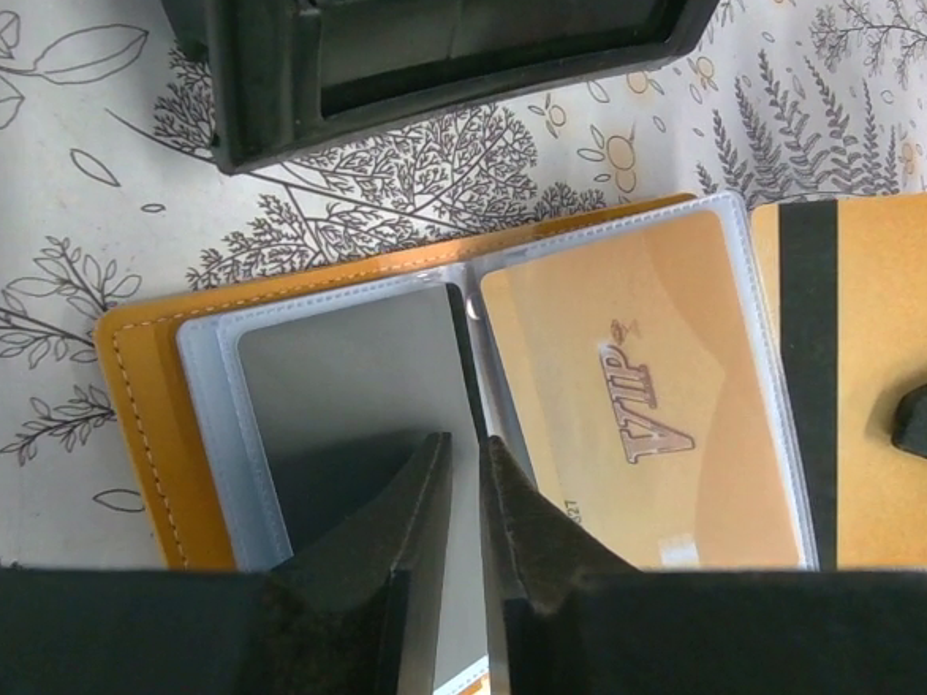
Which way should the tan credit card at 617,323 slide to get closer to the centre of the photo, right or left?

left

To centre the tan credit card at 617,323 in the next shot, should the wrist yaw left or right?

right

To slide the stitched orange-tan cover at 138,328 away from the centre of the photo, which side of it should you push on, left or right?

right

